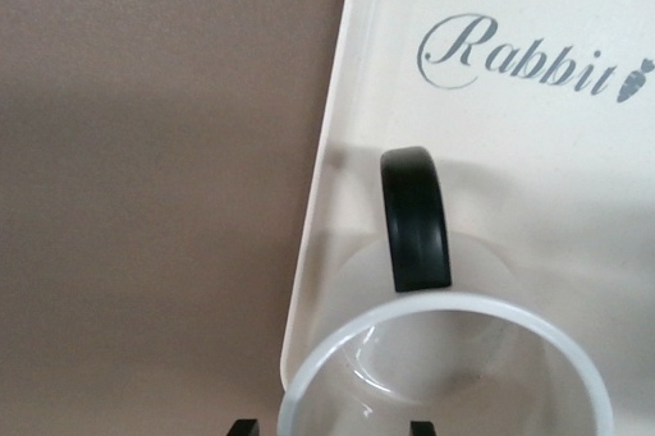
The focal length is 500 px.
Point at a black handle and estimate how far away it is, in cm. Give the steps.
Position in the image: (413, 218)
Opposite edges: (387, 223), (444, 215)
Span in the image = √((444 - 387)² + (223 - 215)²) = 58 px
Physical span ≈ 1.5 cm
Distance = focal length · physical span / span in the image = 500 · 1.5 / 58 = 12.9 cm
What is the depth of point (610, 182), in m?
0.200
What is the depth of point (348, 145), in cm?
19.7
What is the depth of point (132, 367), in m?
0.238
